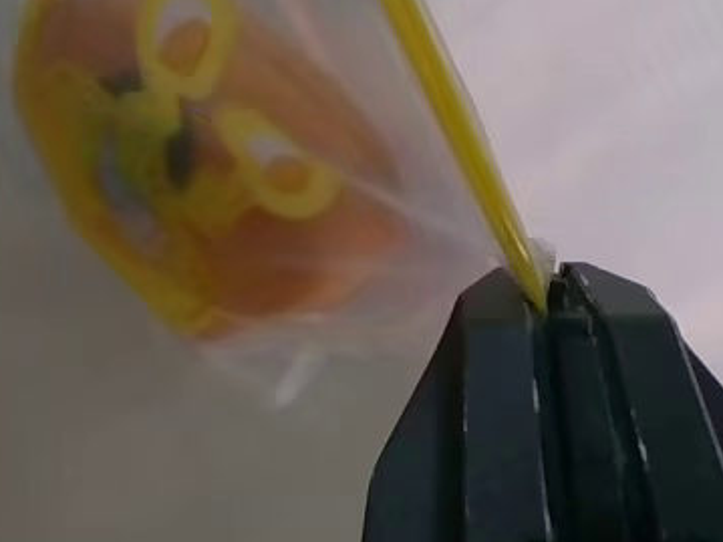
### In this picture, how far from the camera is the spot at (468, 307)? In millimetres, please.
Roughly 78 mm.

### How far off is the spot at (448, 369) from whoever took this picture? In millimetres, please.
Around 72 mm.

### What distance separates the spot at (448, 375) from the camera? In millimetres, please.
Around 72 mm.

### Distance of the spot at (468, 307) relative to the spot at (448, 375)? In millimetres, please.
9 mm or so.

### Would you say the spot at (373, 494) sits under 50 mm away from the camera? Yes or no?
no

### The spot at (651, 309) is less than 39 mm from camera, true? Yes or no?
no

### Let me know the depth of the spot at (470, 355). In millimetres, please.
I'd estimate 71 mm.

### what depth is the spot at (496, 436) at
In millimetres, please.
It's roughly 64 mm from the lens.

